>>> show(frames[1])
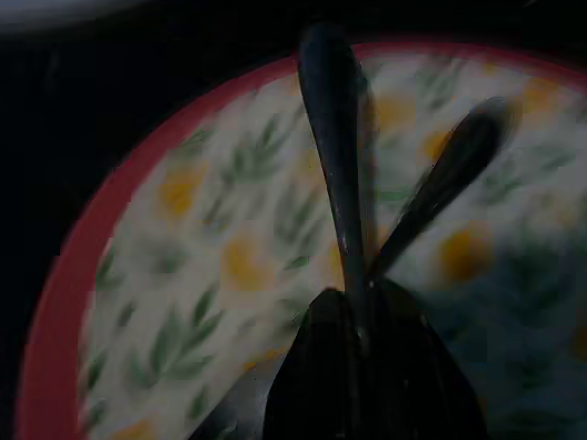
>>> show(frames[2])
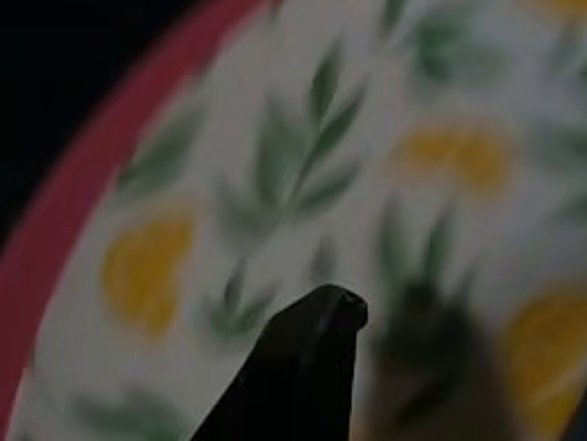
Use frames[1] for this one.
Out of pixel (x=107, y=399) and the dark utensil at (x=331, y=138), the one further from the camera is the dark utensil at (x=331, y=138).
